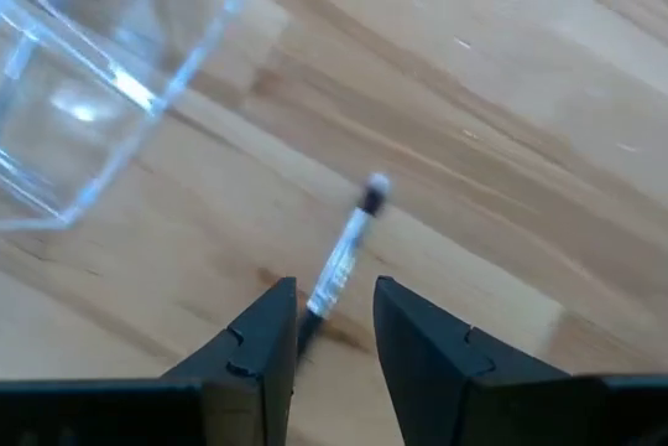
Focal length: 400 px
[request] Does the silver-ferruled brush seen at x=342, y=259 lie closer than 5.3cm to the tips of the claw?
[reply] yes
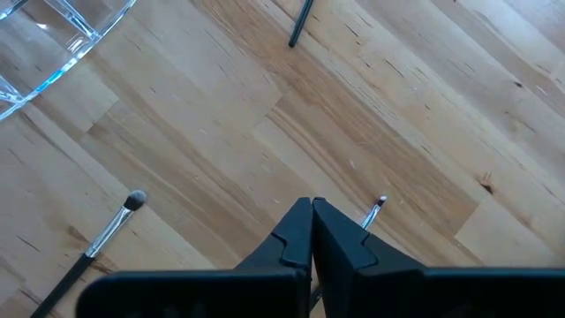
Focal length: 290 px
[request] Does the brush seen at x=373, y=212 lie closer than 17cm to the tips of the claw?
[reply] yes
